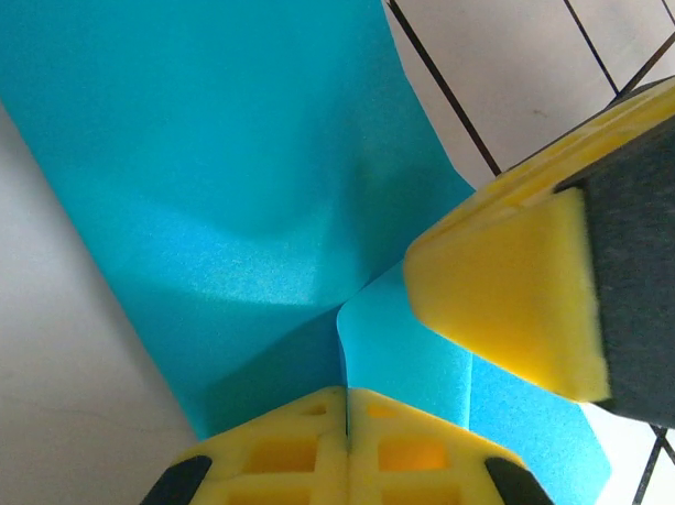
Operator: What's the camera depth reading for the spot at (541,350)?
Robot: 0.068m, roughly.
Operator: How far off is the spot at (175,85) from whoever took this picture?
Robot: Somewhere near 0.091m.
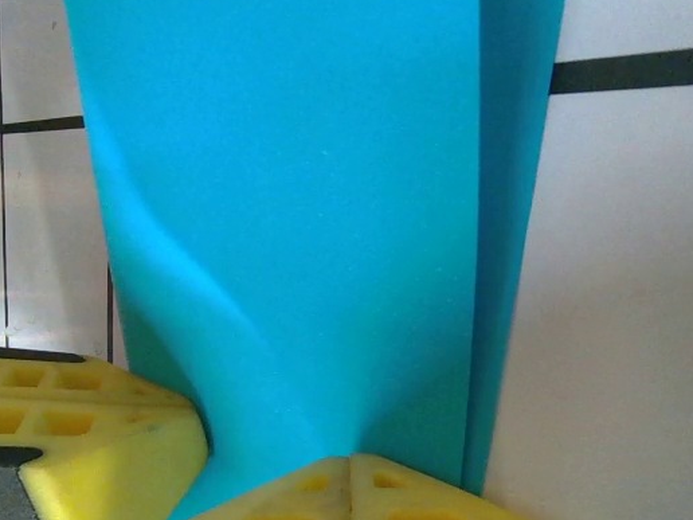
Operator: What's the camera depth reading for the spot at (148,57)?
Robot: 0.109m, roughly.
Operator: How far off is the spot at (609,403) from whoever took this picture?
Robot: Somewhere near 0.066m.
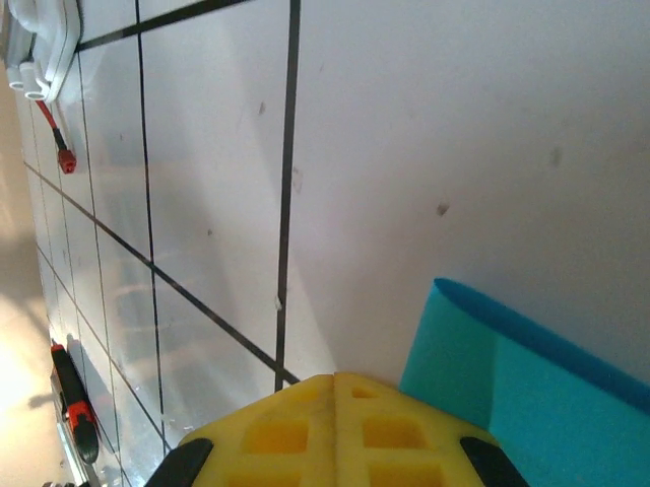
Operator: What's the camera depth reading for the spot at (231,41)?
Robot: 0.110m, roughly.
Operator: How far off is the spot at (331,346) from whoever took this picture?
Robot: Somewhere near 0.098m.
